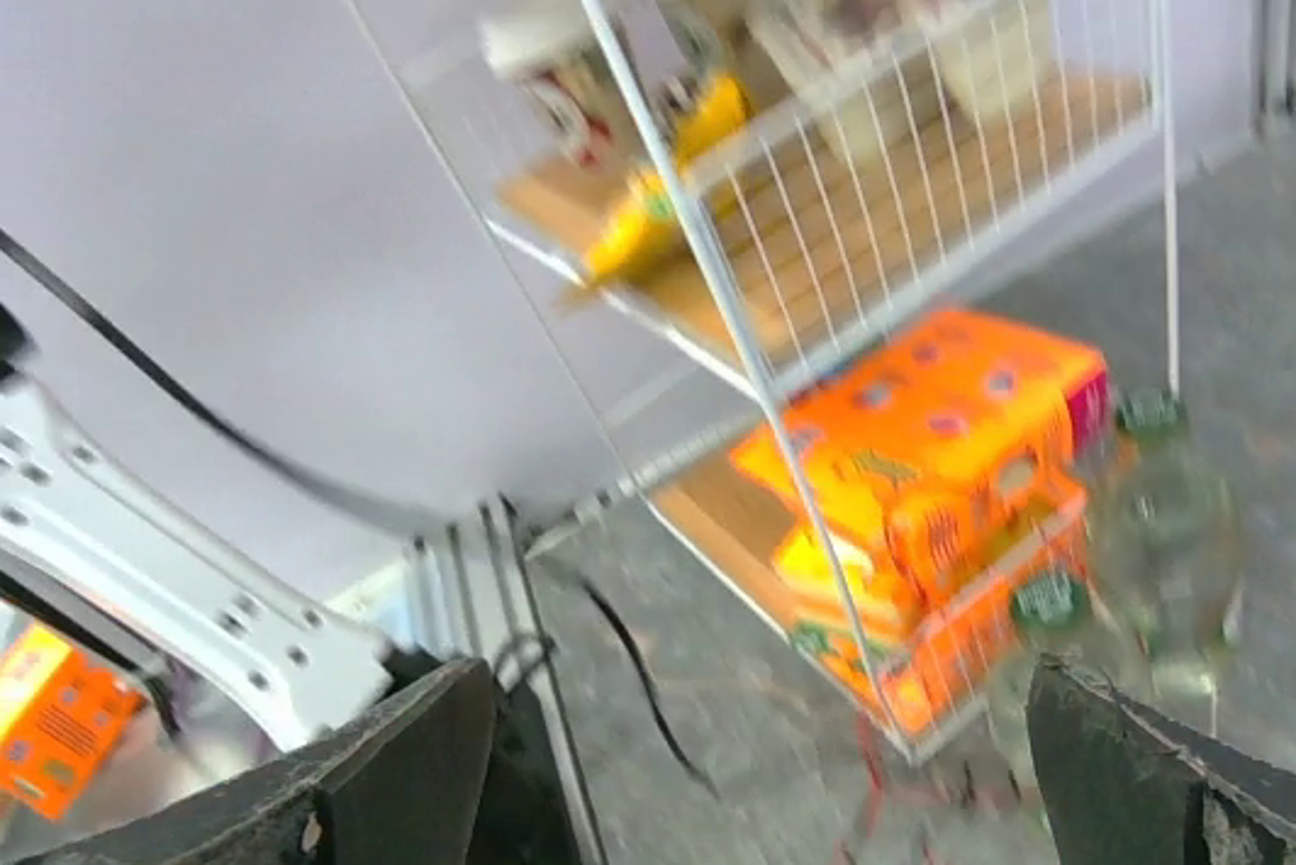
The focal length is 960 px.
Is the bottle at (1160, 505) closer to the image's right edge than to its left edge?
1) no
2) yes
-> 2
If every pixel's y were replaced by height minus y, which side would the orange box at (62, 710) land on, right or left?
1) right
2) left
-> 2
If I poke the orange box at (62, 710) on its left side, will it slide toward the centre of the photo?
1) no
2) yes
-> 2
